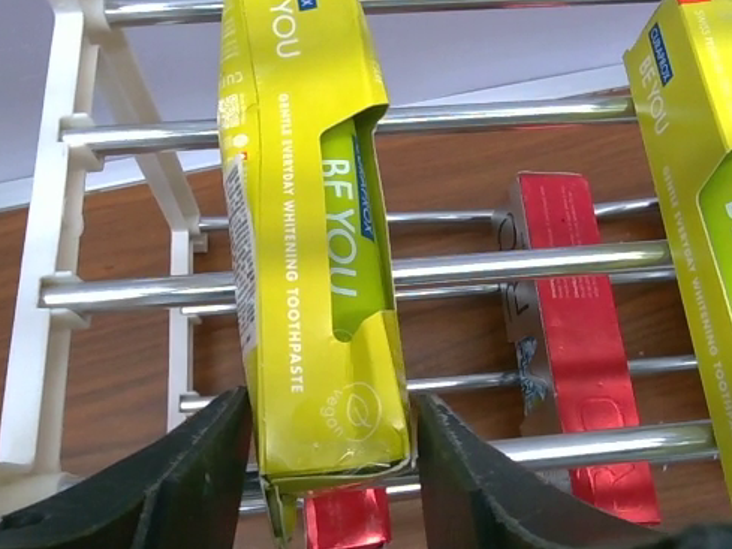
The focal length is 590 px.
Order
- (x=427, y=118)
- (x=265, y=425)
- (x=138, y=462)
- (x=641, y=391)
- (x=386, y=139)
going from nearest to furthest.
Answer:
(x=138, y=462)
(x=265, y=425)
(x=427, y=118)
(x=641, y=391)
(x=386, y=139)

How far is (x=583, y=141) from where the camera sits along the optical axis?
0.436 meters

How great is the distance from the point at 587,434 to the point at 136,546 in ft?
0.424

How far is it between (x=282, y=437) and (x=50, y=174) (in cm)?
12.1

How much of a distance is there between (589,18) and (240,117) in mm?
375

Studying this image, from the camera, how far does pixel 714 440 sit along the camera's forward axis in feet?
0.525

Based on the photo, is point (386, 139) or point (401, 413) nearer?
point (401, 413)

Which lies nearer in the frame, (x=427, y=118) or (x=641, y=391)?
(x=427, y=118)

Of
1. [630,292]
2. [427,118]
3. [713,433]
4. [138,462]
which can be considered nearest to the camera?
[138,462]

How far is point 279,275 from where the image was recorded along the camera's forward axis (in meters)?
0.143

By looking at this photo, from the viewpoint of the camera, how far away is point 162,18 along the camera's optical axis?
22.3 cm

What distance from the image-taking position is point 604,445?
0.159 m

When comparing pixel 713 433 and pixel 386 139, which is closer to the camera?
pixel 713 433

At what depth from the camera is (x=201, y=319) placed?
1.211ft

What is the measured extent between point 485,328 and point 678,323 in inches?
4.99

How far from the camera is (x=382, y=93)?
166 mm

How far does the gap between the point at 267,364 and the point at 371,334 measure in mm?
25

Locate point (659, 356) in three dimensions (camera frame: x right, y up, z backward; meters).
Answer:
(0.186, -0.052, -0.366)

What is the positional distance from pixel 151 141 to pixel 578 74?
38.3 cm

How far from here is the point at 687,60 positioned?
0.573 feet

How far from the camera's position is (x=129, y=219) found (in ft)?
1.305

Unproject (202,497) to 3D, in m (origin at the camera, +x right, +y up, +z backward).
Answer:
(-0.029, -0.039, -0.100)

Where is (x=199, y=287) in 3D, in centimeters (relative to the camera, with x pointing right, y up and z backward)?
(-4.9, -0.4, -17.3)
